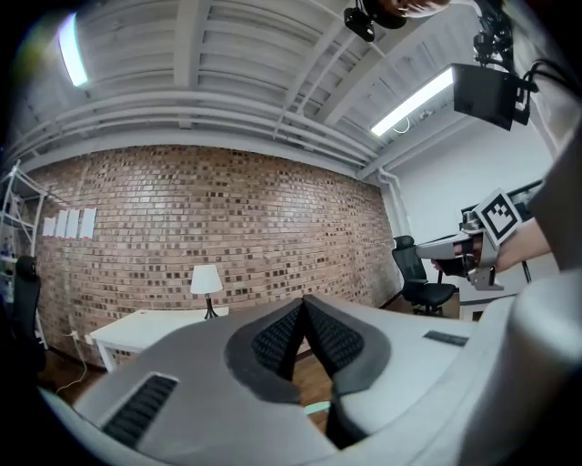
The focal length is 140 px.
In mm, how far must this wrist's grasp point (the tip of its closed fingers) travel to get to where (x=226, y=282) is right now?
1136

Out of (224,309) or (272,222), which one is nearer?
(224,309)

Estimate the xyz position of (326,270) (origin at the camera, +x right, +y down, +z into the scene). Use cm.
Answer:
(31.9, 46.0, 147.4)

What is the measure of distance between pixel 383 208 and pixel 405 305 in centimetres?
178.9

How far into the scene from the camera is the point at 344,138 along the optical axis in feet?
4.907

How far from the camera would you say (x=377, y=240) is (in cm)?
208.8

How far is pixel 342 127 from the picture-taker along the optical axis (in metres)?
1.691

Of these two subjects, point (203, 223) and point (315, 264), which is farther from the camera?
point (315, 264)

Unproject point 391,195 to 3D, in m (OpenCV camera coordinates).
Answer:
(1.699, -0.622, 2.157)

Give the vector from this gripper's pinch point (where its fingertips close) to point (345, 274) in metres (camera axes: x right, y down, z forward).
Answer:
(0.578, 0.499, 1.480)

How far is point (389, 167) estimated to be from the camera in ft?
6.127

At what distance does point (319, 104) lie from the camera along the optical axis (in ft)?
4.323

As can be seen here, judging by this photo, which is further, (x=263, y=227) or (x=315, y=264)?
(x=315, y=264)

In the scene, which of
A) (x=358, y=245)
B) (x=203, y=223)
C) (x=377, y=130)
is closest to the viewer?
(x=203, y=223)

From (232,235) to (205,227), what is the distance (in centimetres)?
23.9

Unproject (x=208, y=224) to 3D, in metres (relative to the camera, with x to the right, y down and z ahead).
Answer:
(-0.749, -0.044, 1.038)

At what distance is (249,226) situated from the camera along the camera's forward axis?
3.958 feet

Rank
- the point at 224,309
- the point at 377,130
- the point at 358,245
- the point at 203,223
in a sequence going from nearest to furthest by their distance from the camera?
the point at 224,309 < the point at 203,223 < the point at 377,130 < the point at 358,245

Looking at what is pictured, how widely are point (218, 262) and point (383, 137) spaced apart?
2.937 metres

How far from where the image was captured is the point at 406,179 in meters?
2.020

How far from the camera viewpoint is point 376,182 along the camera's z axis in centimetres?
247.6

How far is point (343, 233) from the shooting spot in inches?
68.29

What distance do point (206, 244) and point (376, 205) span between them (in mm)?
2623

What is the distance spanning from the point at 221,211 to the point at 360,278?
183.4 centimetres

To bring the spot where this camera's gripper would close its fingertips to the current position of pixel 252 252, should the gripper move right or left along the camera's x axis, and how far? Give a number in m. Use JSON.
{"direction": "left", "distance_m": 0.405}

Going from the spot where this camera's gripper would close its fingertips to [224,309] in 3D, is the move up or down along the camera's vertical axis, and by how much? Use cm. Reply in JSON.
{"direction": "down", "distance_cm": 55.6}

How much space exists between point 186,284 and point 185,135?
1469 mm
